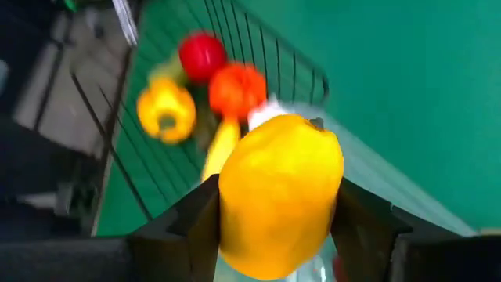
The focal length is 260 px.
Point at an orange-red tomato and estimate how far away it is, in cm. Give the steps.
Position in the image: (237, 87)
Opposite edges: (210, 85), (265, 95)
Span in the image = √((265 - 210)² + (95 - 85)²) = 56 px
Actual span ≈ 7.8 cm
Distance from the camera = focal length × actual span / span in the image = 260 × 7.8 / 56 = 36.2 cm
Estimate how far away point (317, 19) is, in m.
0.414
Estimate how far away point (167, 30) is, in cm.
50.1
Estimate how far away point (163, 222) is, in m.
0.066
